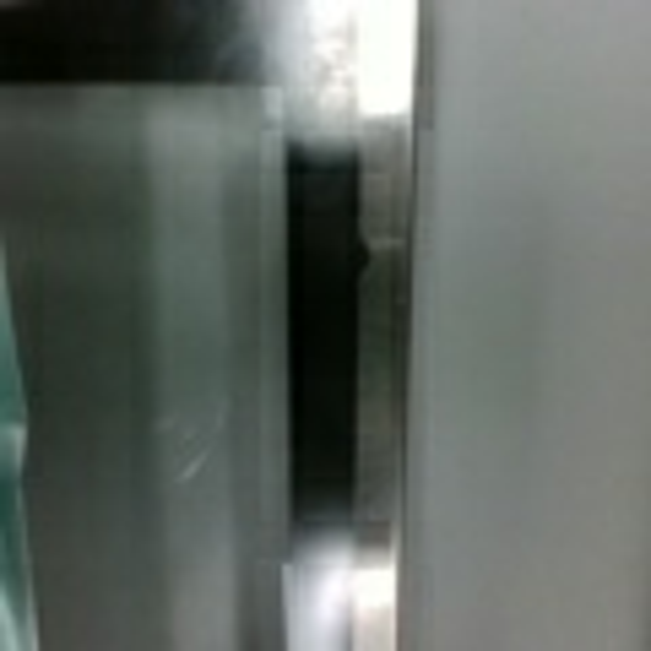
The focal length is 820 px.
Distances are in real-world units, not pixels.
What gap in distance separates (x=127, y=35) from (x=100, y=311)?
7.2cm

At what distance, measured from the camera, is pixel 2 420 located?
174 millimetres

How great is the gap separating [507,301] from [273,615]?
11.4cm

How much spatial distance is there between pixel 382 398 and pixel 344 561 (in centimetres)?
4.7

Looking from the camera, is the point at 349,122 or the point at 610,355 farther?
the point at 610,355

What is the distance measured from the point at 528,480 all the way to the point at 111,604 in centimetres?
13.1

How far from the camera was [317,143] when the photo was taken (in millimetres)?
185

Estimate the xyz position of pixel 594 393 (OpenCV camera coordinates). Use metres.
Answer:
(0.075, 0.013, 0.256)

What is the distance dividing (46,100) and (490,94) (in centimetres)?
11.6

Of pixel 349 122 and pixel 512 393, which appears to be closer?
pixel 349 122

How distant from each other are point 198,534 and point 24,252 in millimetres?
90

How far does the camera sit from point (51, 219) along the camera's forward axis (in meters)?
0.212

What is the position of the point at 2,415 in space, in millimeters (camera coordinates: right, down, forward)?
(-73, 13, 174)

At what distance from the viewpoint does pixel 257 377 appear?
0.217 meters

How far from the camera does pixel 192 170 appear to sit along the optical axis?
0.204 meters

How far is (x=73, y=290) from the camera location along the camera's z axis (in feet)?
0.714

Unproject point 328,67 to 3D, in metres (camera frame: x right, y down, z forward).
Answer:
(-0.005, -0.062, 0.181)

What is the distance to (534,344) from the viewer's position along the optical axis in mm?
251

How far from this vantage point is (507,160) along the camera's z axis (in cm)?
23.5

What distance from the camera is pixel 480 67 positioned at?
0.749ft
